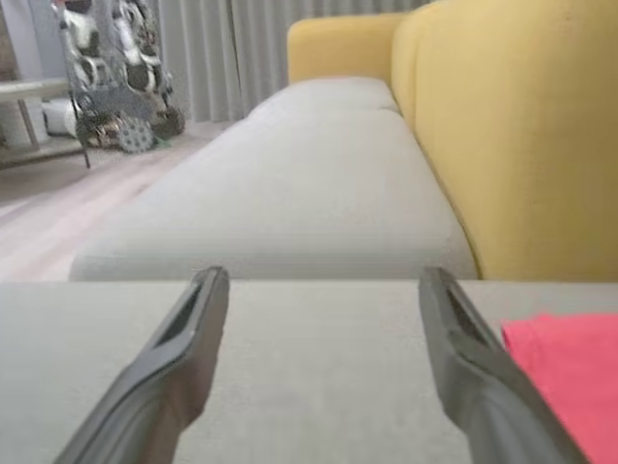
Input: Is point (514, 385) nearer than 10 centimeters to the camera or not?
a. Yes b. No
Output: a
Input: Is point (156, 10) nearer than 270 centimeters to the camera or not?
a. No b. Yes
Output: a
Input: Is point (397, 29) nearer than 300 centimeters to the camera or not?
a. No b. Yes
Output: b
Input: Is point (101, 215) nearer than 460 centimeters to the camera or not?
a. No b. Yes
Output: b
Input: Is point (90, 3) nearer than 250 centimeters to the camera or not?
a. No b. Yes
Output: a
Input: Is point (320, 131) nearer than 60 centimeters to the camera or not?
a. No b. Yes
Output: a
